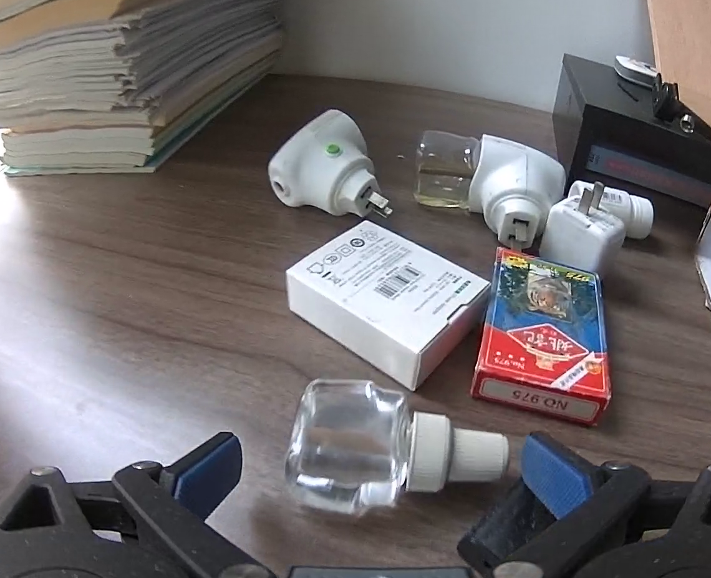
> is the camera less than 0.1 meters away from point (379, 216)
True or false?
False
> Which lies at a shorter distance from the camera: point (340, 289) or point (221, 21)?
Point (340, 289)
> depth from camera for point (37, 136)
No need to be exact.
About 0.33 meters
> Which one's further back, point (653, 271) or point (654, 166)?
Point (654, 166)
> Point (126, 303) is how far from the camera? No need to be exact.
About 0.23 meters
